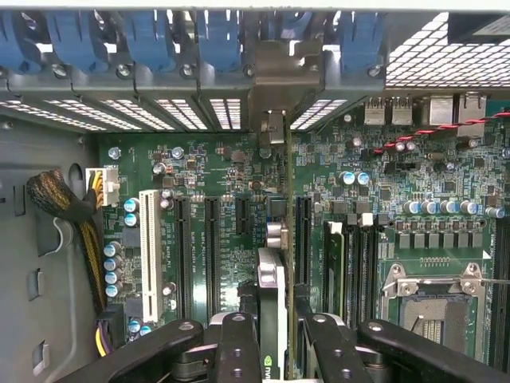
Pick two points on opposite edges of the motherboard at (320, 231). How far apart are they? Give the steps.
Actual size ≈ 27.3 cm
Edge pixels: (104, 218), (495, 242)
Apparent size = √((495 − 104)² + (242 − 218)²) = 392 px
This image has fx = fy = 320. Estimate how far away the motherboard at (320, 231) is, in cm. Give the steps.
Distance from the camera = focal length × actual size / apparent size = 320 × 27.3 / 392 = 22.3 cm
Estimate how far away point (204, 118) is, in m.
0.155
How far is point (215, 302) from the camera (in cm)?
21.5
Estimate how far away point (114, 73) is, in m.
0.099
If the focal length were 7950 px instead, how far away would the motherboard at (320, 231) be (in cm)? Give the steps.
Distance from the camera = focal length × actual size / apparent size = 7950 × 27.3 / 392 = 553.7 cm
